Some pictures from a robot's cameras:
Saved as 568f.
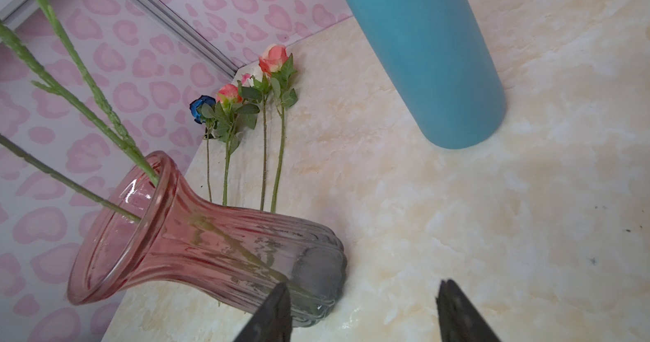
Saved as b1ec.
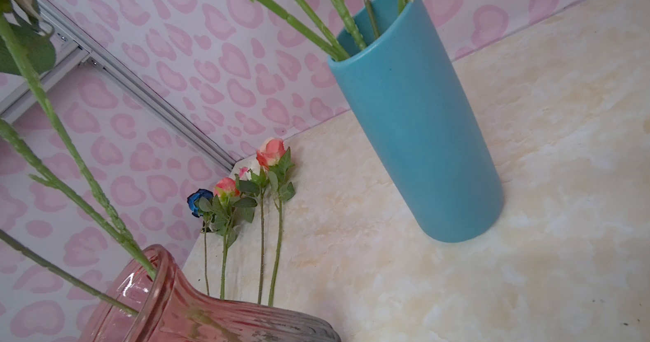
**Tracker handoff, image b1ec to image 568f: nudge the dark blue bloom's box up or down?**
up

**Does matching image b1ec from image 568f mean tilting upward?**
yes

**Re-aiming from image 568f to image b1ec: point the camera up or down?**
up

